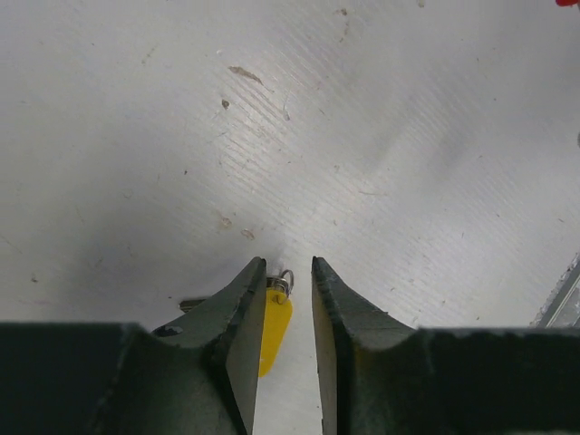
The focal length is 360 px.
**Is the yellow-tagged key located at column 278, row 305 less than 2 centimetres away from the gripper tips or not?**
nope

